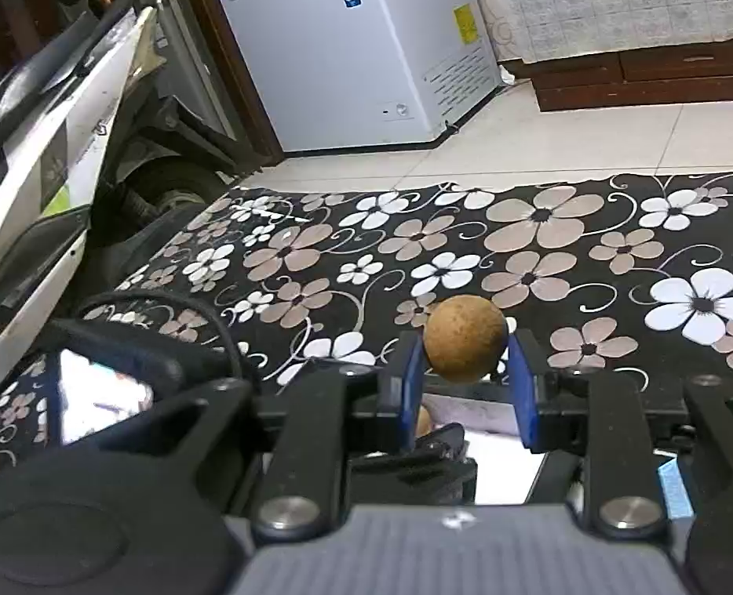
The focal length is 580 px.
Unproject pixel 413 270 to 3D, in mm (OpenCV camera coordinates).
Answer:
(40, -23, 489)

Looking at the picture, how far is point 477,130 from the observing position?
6.328 feet

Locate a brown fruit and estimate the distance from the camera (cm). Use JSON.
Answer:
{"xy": [467, 336], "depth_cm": 13.2}

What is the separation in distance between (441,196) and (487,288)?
176 mm

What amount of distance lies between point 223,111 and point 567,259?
2.231m

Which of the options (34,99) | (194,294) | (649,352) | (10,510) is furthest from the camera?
(34,99)

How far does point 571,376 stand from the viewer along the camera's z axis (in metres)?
0.097

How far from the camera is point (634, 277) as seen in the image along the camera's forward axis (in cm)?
36.8

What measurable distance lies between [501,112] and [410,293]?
5.605 feet

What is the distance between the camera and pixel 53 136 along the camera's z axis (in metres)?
1.043

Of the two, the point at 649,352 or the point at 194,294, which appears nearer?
the point at 649,352

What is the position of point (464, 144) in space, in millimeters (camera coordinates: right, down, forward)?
(321, -507, 1872)

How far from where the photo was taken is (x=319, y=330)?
0.472 m

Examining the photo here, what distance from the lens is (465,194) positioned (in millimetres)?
561

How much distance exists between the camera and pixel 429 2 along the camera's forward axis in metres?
1.807

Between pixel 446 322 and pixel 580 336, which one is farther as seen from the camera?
pixel 580 336

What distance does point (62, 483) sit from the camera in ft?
0.205

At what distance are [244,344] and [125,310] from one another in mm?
243
